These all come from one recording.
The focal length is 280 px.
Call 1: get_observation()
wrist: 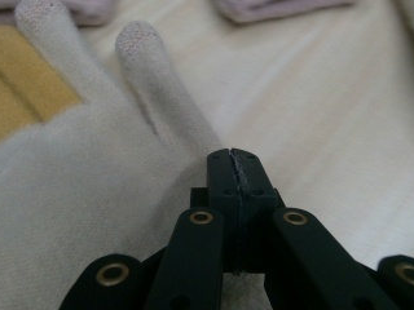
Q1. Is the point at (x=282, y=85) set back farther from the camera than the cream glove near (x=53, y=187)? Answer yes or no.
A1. Yes.

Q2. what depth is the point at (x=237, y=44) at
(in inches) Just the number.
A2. 5.5

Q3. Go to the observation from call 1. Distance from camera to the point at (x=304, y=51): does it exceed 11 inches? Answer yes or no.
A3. No.

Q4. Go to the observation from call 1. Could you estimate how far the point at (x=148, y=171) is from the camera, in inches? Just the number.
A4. 3.8

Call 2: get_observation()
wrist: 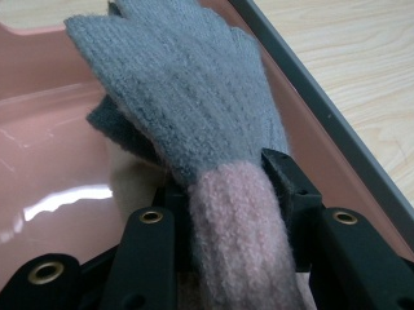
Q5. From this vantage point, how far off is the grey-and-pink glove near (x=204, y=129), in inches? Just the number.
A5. 3.5

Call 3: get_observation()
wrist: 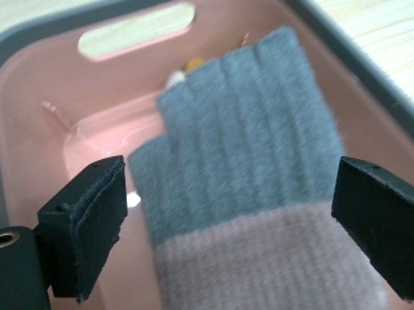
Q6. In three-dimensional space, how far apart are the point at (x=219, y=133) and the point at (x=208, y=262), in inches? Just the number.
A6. 3.6

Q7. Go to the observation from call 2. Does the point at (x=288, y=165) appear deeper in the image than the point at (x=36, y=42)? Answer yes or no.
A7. No.

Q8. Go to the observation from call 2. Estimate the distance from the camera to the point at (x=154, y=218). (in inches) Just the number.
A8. 2.9

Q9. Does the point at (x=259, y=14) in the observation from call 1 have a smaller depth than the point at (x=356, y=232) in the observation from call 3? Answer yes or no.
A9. No.

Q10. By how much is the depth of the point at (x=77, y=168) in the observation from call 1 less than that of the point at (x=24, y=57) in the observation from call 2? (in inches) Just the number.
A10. 3.2

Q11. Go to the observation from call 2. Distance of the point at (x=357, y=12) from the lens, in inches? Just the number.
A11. 14.7

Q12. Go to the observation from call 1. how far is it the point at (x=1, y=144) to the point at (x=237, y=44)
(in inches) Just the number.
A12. 4.3

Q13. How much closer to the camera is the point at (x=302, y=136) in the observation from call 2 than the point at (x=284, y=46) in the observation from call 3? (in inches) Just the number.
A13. 1.2

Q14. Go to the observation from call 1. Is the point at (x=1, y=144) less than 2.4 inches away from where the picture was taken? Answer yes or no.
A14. No.

